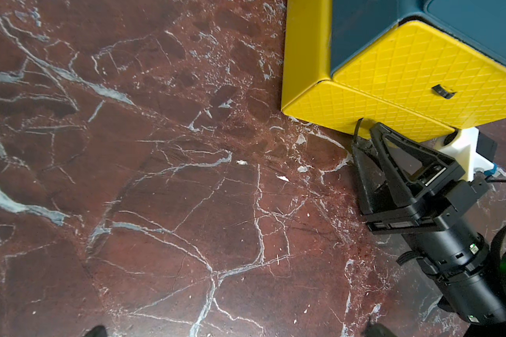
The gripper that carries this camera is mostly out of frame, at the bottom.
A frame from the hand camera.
how far from the yellow drawer at [415, 59] are the gripper tips right now
Options: 203 mm | 428 mm | 904 mm
203 mm
